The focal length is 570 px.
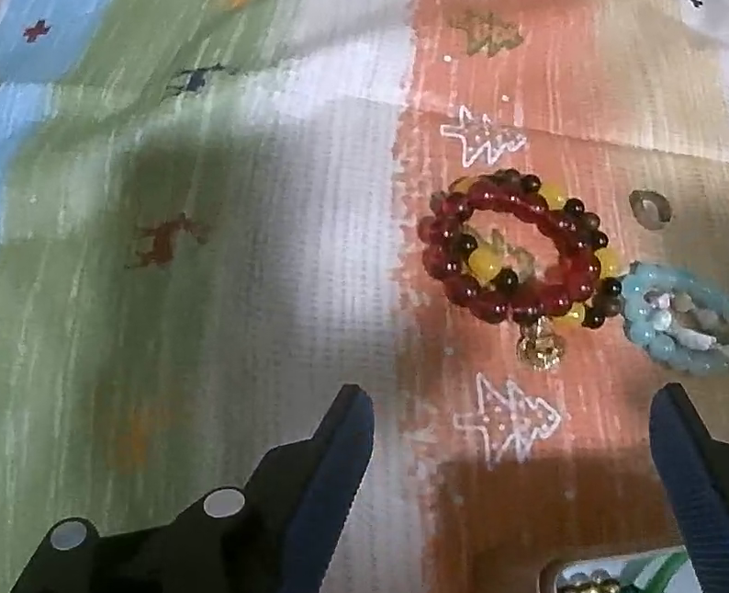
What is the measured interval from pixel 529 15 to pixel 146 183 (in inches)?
9.16

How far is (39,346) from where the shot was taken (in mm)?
206

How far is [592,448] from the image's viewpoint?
20.7cm

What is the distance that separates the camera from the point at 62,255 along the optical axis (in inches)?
8.70

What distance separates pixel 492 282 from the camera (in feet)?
0.76

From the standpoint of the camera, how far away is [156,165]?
239 millimetres

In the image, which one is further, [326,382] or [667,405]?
[326,382]

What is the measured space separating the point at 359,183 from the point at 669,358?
0.16 metres

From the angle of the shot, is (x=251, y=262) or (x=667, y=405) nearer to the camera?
(x=667, y=405)

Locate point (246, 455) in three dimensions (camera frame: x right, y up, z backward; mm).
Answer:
(-44, -57, -196)

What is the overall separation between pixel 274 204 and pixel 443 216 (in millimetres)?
74

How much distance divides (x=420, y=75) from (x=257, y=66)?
0.270 ft

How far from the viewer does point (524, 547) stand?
190 mm

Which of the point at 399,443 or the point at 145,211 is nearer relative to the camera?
the point at 399,443

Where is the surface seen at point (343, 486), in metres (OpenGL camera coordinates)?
(-0.005, -0.036, -0.103)

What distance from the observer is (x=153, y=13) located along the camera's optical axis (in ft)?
0.92

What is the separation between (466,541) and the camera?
0.19 metres
